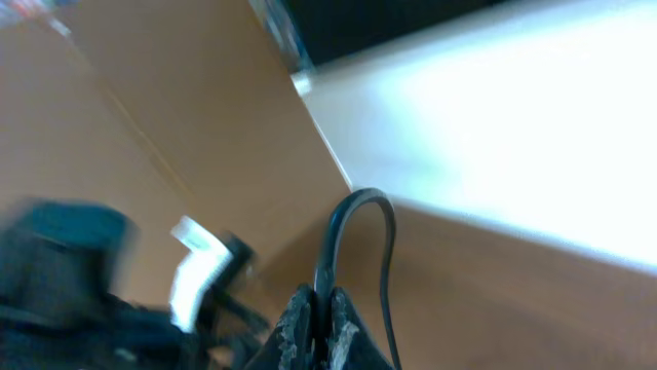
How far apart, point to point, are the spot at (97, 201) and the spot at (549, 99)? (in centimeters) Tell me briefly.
~88.7 cm
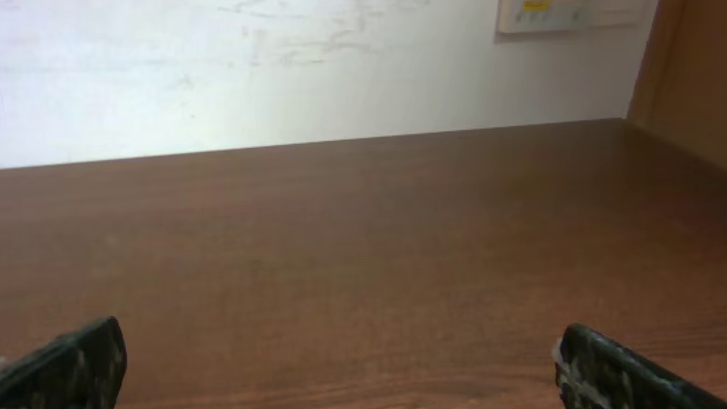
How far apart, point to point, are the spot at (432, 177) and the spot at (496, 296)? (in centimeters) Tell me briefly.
~20.7 cm
